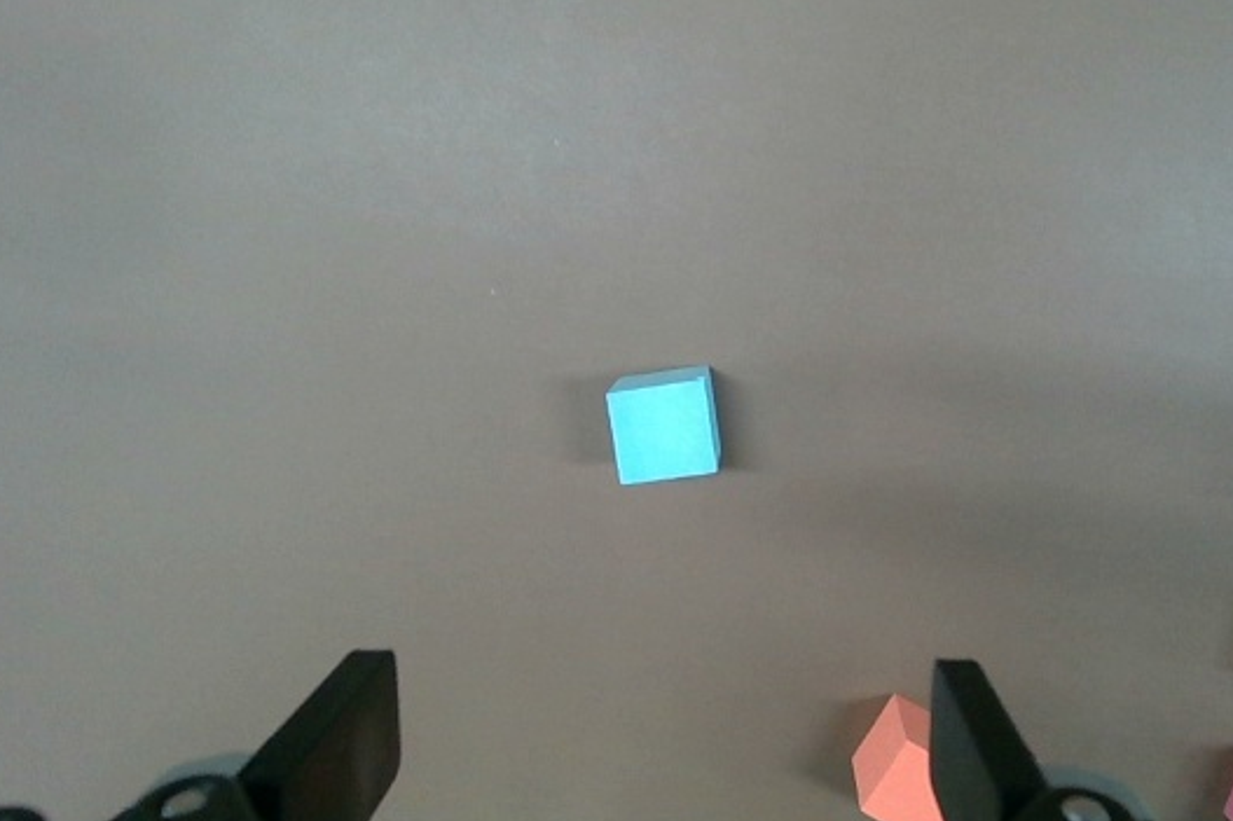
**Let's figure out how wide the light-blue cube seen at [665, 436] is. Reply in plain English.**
Close to 65 mm.

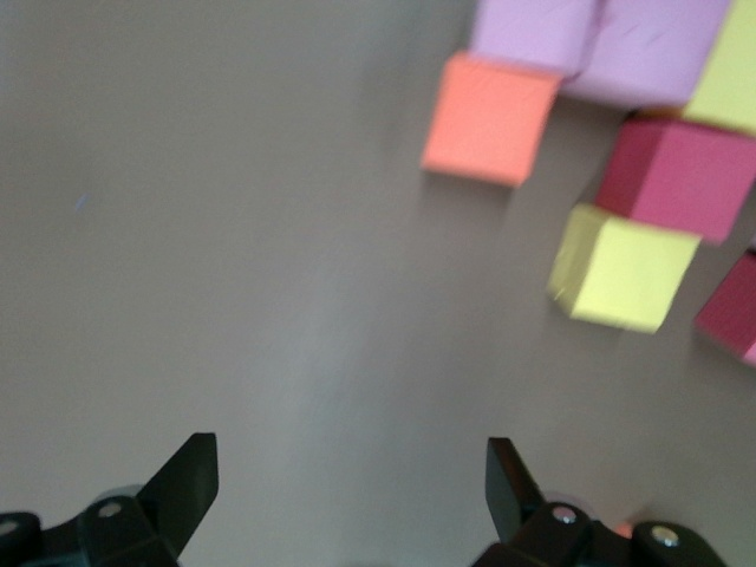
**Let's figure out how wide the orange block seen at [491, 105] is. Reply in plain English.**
Close to 61 mm.

